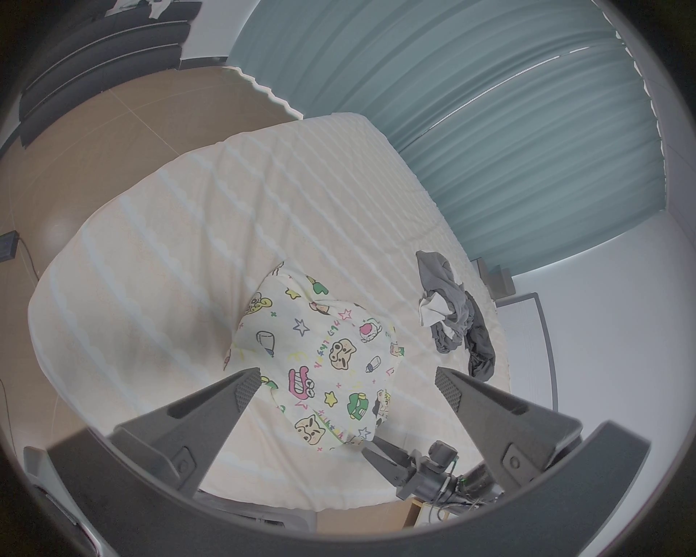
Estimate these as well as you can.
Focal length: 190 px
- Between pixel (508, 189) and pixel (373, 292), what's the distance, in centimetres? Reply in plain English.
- Going straight from pixel (508, 189) to pixel (373, 292) covers 150.9 centimetres.
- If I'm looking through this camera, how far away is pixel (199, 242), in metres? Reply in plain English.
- Pixel (199, 242) lies at roughly 0.224 metres from the camera.
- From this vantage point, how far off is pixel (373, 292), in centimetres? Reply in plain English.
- The depth of pixel (373, 292) is 43.8 centimetres.
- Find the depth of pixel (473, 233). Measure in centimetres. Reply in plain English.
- In this image, the depth of pixel (473, 233) is roughly 147.8 centimetres.
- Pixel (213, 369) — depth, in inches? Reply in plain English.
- From the lens, pixel (213, 369) is about 7.5 inches away.
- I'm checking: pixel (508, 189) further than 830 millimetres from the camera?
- yes
